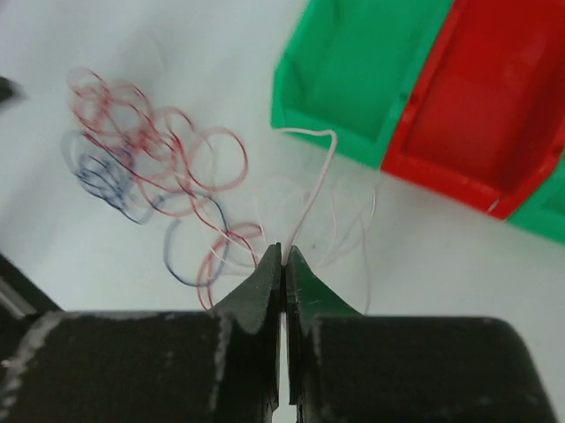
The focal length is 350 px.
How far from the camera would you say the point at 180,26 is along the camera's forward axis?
43.5 centimetres

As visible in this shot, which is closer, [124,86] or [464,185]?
[464,185]

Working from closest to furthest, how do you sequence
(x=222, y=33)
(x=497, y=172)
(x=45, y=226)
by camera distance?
(x=497, y=172), (x=222, y=33), (x=45, y=226)

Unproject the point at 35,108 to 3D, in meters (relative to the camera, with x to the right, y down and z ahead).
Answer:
(-0.337, -0.137, 0.474)

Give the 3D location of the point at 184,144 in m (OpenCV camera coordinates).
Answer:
(-0.117, -0.078, 0.419)

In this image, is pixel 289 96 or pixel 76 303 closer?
pixel 289 96

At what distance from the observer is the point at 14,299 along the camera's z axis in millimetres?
448

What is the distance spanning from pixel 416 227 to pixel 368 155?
0.09 meters

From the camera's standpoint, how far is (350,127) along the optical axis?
372 mm

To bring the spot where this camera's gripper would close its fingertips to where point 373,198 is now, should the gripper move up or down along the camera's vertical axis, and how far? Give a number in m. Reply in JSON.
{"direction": "up", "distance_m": 0.028}

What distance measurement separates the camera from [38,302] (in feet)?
1.45

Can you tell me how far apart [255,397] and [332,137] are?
0.30 metres

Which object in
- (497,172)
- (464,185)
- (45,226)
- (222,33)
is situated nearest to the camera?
(464,185)

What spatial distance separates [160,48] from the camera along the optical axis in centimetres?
43.8

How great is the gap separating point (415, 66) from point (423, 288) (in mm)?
210

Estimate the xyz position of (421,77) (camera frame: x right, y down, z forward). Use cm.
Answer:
(11.7, -10.9, 28.4)

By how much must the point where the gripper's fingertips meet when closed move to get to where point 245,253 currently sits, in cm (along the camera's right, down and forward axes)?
(-3.8, 3.3, 24.0)

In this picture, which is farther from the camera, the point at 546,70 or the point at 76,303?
the point at 76,303

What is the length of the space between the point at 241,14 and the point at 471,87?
27.7cm

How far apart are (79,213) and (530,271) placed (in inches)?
20.28

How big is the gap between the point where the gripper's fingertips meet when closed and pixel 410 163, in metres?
0.21

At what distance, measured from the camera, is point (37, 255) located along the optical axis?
452 millimetres

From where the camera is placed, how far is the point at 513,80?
335 millimetres

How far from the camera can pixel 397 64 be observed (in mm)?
366

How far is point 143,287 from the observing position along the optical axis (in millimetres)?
415

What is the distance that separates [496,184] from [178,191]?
34.2cm

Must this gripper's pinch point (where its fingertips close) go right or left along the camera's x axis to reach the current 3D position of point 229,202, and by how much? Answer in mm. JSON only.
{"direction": "left", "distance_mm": 58}
